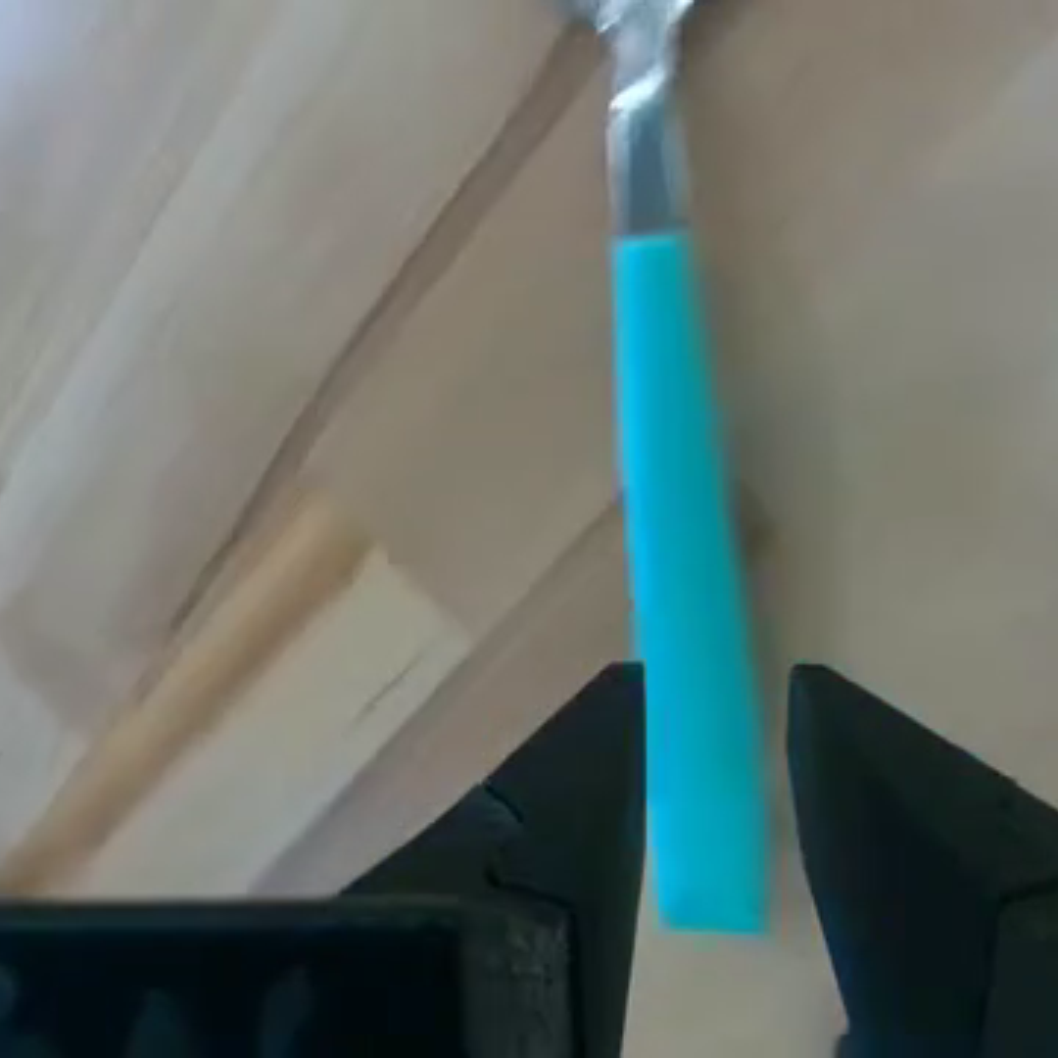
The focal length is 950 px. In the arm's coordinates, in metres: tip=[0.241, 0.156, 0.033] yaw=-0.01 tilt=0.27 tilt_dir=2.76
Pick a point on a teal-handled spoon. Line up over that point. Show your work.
Teal-handled spoon: at (677, 559)
Spot straight below the gripper: (755, 619)
Gap right in the image ≈ -0.011 m
Gap up in the image ≈ 0.009 m
Image right, in the arm's axes = (cos(yaw), sin(yaw)) = (cos(-0.01), sin(-0.01)) = (1.000, -0.010)
Image up, in the arm's axes = (-sin(yaw), cos(yaw)) = (0.010, 1.000)
Move = gap right × image right + gap up × image up = -0.011 × (1.000, -0.010) + 0.009 × (0.010, 1.000) = (-0.011, 0.009) m
New position = tip + move = (0.241, 0.156) + (-0.011, 0.009) = (0.230, 0.165) m
Distance to move = √((-0.011)² + 0.009²) = 0.014 m
Lined up before the move (within 0.02 m)? 0.014 < 0.02, so yes
